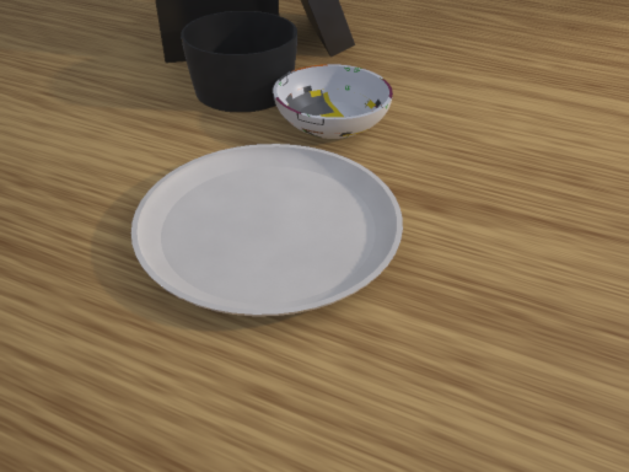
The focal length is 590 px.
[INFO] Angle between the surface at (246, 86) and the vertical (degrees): 7°
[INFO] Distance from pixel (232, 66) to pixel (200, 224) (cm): 14cm
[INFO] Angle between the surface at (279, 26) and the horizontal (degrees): 86°
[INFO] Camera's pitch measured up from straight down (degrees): 50°
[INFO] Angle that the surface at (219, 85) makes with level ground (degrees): 83°
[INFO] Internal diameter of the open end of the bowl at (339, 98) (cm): 8cm
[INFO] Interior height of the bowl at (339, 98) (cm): 2cm
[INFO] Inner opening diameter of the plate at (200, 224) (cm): 15cm
